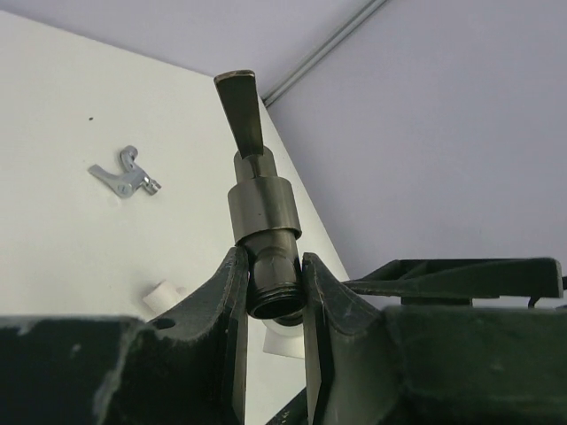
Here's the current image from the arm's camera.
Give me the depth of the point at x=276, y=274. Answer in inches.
Somewhere near 5.1 in.
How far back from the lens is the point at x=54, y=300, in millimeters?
Close to 378 mm.
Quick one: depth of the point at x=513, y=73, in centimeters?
Roughly 70.1 cm from the viewpoint.
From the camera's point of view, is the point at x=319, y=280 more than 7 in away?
no
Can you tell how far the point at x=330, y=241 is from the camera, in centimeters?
The depth is 89.4 cm.
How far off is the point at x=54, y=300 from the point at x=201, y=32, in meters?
It's about 0.578 m.
